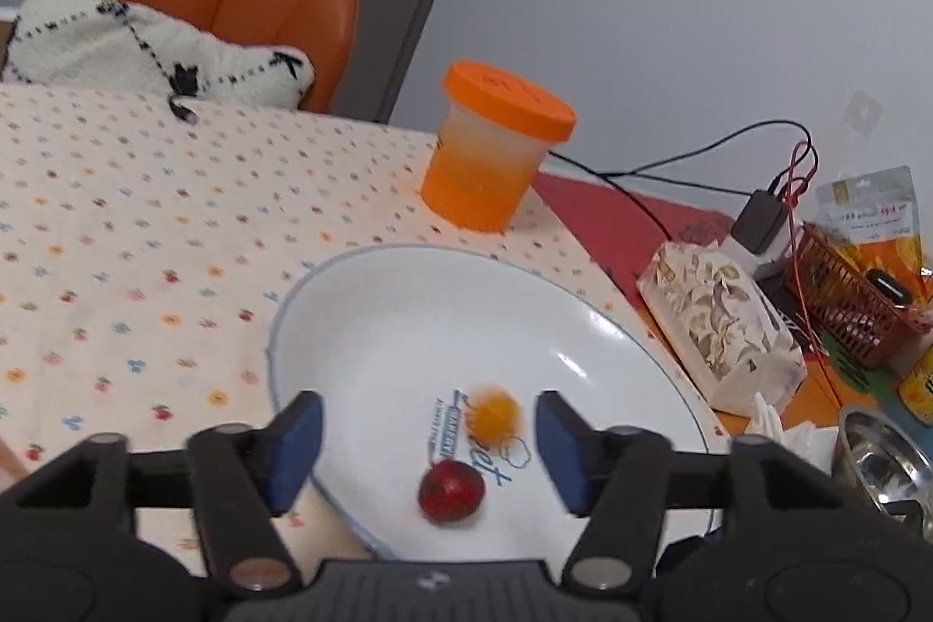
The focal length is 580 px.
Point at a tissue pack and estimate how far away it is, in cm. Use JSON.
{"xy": [719, 327], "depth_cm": 35.3}
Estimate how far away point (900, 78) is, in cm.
58.4
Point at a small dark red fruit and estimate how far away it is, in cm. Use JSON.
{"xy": [451, 491], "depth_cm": 19.9}
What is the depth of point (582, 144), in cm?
115.7
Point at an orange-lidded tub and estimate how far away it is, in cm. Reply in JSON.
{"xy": [493, 155], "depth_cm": 40.4}
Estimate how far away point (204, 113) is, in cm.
44.0
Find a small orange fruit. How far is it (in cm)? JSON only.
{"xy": [494, 409], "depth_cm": 25.0}
